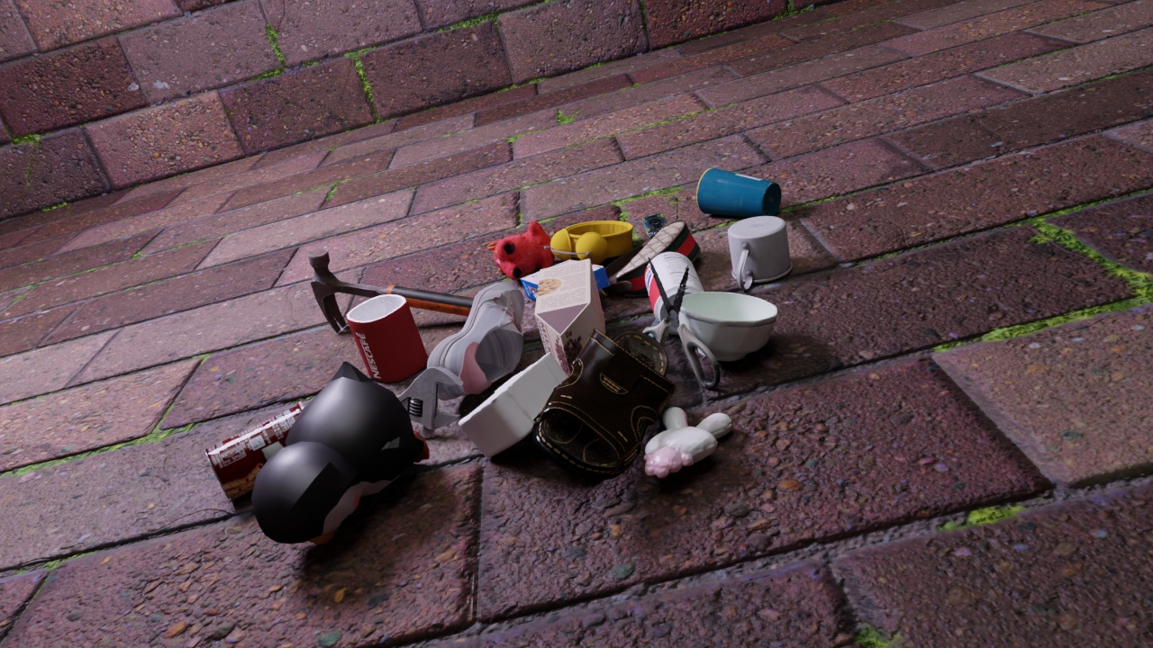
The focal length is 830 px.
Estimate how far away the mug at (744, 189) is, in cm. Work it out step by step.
Edge pixels: (697, 188), (780, 206)
Real size across the view ≈ 13.9 cm
Size in the image = √((780 - 697)² + (206 - 188)²) = 85 px
Distance = focal length × real size / size in the image = 830 × 13.9 / 85 = 135.7 cm
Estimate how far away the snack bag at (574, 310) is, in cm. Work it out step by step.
Edge pixels: (545, 268), (569, 374)
Real size across the view ≈ 13.8 cm
Size in the image = √((569 - 545)² + (374 - 268)²) = 109 px
Distance = focal length × real size / size in the image = 830 × 13.8 / 109 = 105.1 cm
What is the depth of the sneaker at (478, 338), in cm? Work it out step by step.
Edge pixels: (518, 286), (449, 373)
Real size across the view ≈ 14.4 cm
Size in the image = √((518 - 449)² + (373 - 286)²) = 111 px
Distance = focal length × real size / size in the image = 830 × 14.4 / 111 = 107.7 cm
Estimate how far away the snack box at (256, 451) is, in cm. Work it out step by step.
Edge pixels: (206, 454), (306, 403)
Real size across the view ≈ 13.3 cm
Size in the image = √((306 - 206)² + (454 - 403)²) = 112 px
Distance = focal length × real size / size in the image = 830 × 13.3 / 112 = 98.6 cm
